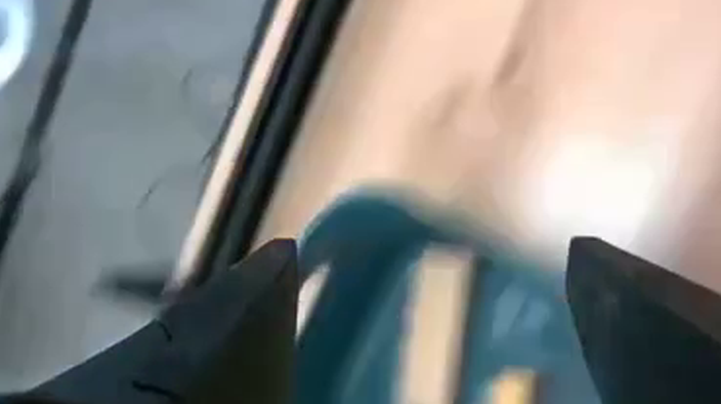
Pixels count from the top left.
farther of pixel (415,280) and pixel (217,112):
Pixel (217,112)
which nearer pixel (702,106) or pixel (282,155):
Pixel (702,106)
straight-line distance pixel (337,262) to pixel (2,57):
1926 mm
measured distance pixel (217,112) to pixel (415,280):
1229 mm
